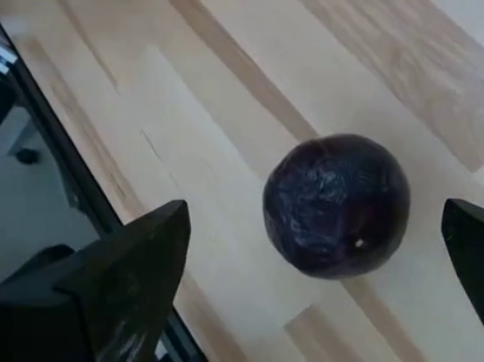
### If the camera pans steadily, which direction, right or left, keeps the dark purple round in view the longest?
right

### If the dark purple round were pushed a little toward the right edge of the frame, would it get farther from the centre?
yes

